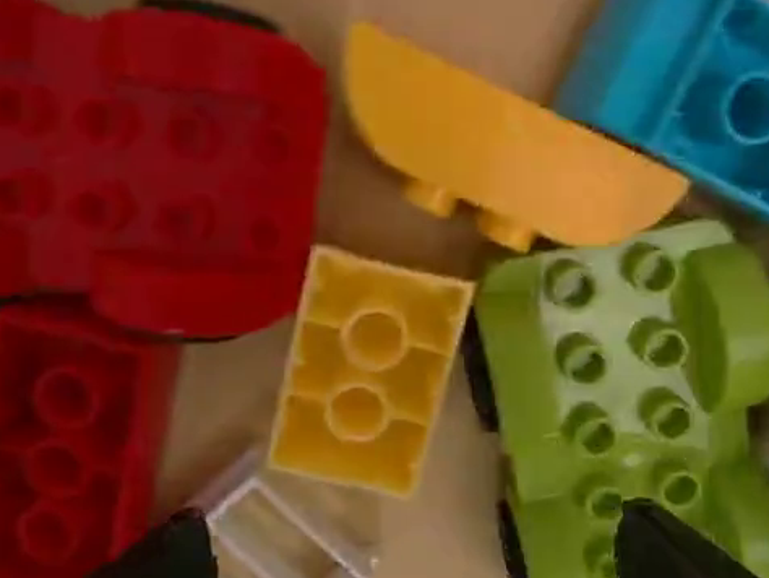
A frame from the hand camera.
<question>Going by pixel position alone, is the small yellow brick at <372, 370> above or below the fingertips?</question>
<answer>Above.</answer>
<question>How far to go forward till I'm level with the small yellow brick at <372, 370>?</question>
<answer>Roughly 4 cm.</answer>
